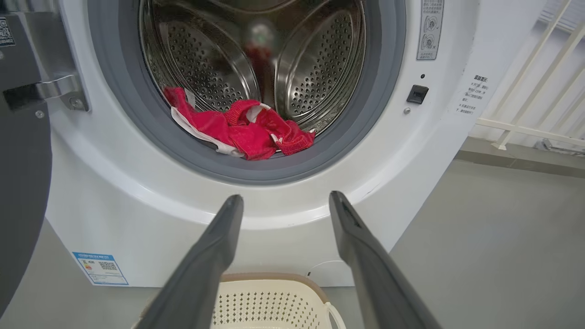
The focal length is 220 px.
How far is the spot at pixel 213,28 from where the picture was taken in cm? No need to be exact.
46
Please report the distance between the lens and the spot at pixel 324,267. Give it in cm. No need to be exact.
44
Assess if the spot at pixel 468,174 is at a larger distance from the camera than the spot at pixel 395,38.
Yes.
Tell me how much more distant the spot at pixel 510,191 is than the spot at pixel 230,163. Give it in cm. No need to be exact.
69
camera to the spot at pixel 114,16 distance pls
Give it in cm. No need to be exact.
20
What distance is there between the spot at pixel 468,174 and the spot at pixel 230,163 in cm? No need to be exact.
122
